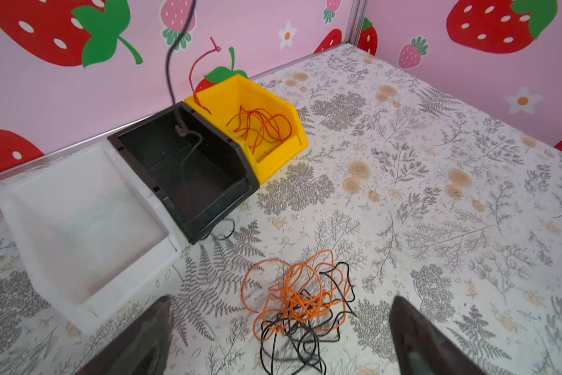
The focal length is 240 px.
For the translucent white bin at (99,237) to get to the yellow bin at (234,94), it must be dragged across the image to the right.
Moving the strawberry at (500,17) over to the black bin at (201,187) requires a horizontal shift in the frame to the left.
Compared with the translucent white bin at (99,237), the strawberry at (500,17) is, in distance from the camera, farther.
